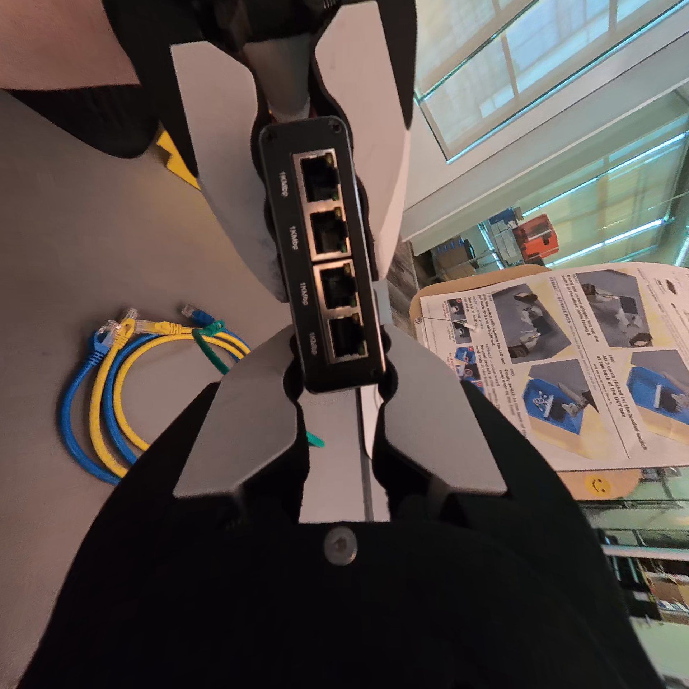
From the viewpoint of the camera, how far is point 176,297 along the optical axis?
0.32m

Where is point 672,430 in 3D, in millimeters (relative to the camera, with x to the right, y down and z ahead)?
(390, 103, 343)

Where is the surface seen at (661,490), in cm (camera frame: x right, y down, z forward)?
(478.2, 220.3, 435.6)

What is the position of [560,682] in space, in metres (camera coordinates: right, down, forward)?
(0.028, 0.043, 0.037)

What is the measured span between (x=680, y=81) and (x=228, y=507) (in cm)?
387.3

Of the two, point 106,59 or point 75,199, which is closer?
point 106,59

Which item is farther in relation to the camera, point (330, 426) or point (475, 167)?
point (475, 167)

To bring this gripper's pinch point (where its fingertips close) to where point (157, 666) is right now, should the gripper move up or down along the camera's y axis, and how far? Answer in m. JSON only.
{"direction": "down", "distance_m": 0.049}

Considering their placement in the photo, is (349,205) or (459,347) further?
(459,347)

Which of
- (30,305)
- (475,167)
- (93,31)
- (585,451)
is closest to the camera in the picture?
(93,31)

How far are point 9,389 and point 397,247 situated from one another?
3403mm

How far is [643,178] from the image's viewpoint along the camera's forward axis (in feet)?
11.48

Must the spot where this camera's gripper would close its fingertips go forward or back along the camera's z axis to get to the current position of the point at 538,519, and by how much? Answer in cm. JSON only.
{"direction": "back", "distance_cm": 8.8}

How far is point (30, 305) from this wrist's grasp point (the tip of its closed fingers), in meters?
0.25

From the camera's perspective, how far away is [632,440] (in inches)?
13.76

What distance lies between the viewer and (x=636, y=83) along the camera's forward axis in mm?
2355

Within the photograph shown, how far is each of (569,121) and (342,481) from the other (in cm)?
371.4

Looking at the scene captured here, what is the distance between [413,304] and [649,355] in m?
0.32

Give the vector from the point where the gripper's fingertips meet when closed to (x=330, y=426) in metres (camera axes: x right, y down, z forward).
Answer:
(-0.020, 0.132, 0.299)

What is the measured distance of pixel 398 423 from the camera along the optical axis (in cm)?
7.9

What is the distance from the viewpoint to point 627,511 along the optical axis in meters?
4.49

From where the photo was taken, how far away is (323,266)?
0.298 ft

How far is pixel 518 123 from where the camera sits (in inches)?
108.25

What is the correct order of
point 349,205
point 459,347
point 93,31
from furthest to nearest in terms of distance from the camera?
point 459,347 > point 93,31 > point 349,205

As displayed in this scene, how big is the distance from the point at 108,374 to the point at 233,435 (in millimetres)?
241

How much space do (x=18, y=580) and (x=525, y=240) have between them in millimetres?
4483

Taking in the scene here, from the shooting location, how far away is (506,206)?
3157mm
